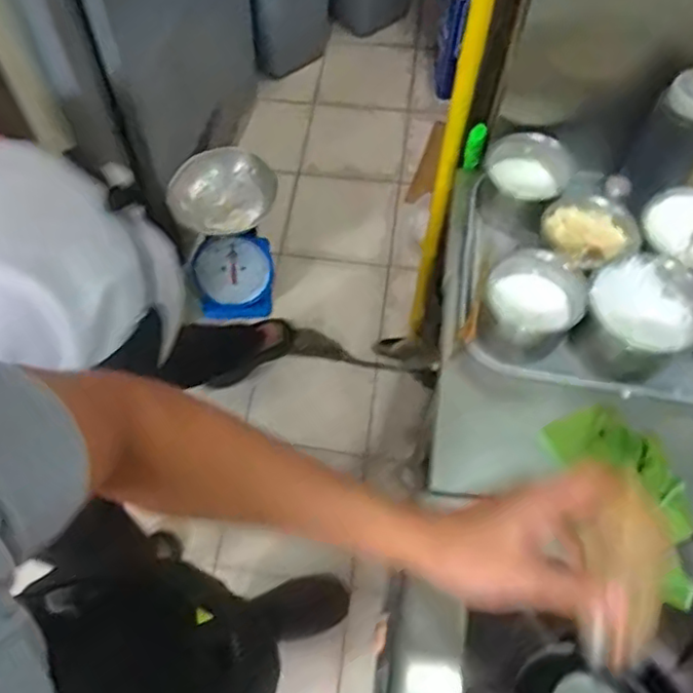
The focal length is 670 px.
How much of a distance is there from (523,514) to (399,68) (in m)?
2.03

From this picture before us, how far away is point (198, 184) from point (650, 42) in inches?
40.08

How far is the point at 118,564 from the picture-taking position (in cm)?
58.0

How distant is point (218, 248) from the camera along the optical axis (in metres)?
1.63

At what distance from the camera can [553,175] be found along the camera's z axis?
1.01 meters

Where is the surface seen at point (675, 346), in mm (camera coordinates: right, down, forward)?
(371, 1, 799)

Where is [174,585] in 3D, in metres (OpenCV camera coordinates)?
(-0.161, 0.221, 0.599)

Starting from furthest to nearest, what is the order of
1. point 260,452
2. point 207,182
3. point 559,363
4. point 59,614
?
point 207,182 → point 559,363 → point 59,614 → point 260,452

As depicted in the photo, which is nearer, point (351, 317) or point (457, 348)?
point (457, 348)

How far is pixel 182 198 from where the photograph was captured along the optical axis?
5.173 ft

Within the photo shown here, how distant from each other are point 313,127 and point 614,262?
56.39 inches

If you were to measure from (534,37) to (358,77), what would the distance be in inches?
55.52

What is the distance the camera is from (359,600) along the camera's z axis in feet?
4.63

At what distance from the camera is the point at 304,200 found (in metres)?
1.97

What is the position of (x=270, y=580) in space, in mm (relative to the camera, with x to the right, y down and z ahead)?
(-168, 499, 1403)

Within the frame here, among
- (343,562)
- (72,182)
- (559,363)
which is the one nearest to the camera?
(72,182)

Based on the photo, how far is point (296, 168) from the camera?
2010 mm

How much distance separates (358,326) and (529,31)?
102.3 centimetres

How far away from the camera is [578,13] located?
0.86m

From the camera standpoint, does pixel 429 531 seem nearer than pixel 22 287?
Yes

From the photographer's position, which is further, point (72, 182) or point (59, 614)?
point (72, 182)

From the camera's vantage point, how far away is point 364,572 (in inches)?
56.65

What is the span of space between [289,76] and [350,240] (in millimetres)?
694
